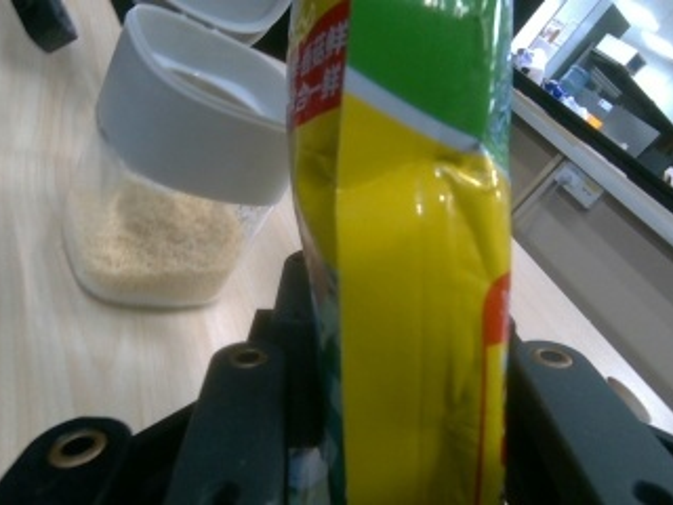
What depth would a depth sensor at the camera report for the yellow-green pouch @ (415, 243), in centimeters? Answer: Roughly 5.9 centimetres from the viewpoint.
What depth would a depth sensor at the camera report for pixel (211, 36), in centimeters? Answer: Roughly 20.0 centimetres from the viewpoint.
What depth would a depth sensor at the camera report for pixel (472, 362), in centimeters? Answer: Roughly 6.2 centimetres from the viewpoint.
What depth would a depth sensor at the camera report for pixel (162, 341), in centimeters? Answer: Roughly 19.6 centimetres from the viewpoint.
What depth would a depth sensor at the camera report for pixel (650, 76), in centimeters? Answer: Roughly 328.1 centimetres from the viewpoint.
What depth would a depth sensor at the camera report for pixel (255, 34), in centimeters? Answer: Roughly 21.7 centimetres from the viewpoint.
